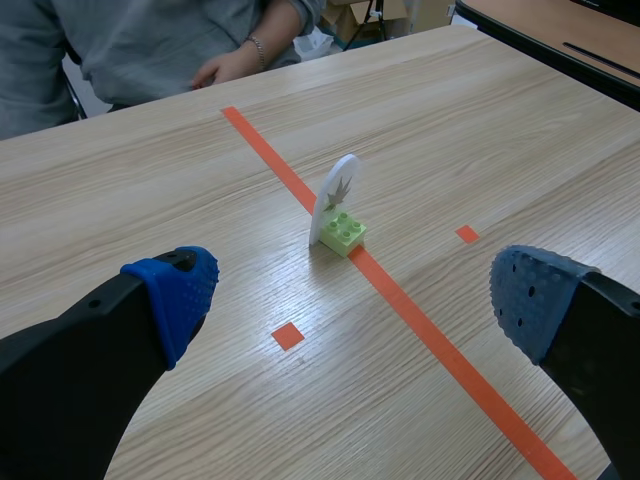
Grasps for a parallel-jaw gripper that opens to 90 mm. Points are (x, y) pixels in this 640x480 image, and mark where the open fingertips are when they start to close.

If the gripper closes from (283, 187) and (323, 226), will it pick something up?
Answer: No

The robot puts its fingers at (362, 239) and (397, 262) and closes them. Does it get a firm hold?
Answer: No

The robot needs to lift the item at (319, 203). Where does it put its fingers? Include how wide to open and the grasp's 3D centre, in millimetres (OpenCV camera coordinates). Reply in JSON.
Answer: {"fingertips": [[317, 180], [351, 204]], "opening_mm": 41, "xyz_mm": [9, -48, 346]}

